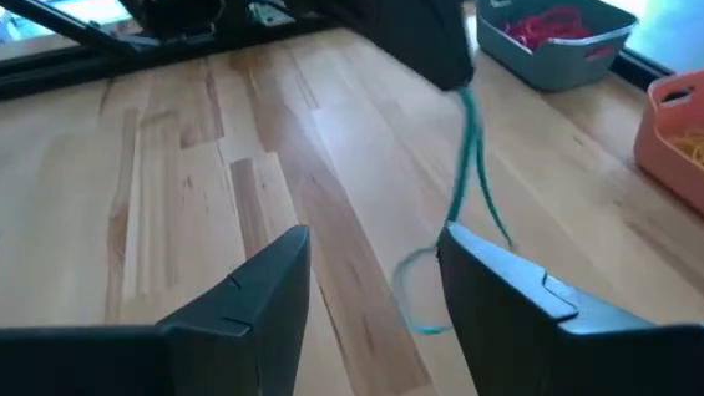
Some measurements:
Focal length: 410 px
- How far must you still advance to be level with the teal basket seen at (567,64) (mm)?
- 296 millimetres
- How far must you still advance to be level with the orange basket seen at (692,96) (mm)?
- 230 millimetres
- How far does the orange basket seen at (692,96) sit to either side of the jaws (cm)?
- Right 27.2 centimetres
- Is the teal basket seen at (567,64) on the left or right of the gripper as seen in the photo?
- Right
